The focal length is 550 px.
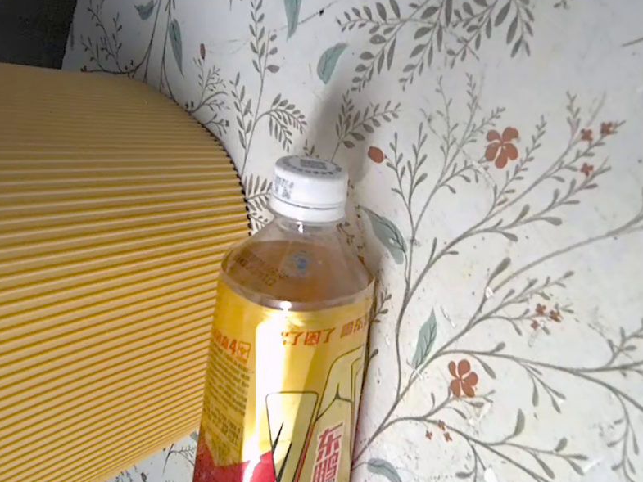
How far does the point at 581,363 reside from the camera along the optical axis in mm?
178

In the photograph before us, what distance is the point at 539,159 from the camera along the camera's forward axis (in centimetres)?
18.0

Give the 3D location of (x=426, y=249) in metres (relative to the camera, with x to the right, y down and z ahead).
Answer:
(0.044, 0.003, 0.226)

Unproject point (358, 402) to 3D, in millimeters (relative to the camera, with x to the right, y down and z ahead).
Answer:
(18, 68, 251)

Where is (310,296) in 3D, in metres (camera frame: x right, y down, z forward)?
(-0.003, 0.020, 0.215)

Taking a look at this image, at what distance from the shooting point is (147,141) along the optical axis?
0.308 m

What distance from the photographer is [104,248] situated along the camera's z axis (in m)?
0.269

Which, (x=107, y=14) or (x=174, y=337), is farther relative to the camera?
(x=107, y=14)

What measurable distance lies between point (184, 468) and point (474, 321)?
316 millimetres

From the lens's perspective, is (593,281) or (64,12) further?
(64,12)

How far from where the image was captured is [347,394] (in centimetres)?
24.0

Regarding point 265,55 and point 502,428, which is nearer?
point 502,428

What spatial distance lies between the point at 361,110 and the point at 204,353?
0.169m

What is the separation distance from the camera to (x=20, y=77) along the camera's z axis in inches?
12.74

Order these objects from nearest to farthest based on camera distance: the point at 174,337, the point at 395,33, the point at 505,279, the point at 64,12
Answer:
the point at 505,279, the point at 395,33, the point at 174,337, the point at 64,12

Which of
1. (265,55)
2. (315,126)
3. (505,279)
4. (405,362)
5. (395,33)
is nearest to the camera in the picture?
(505,279)

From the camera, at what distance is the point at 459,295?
21.6cm

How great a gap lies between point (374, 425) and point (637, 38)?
0.195 m

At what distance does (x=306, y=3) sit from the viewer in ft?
0.856

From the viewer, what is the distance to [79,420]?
0.959 ft

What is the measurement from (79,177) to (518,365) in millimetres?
207

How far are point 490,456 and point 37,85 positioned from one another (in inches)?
11.20
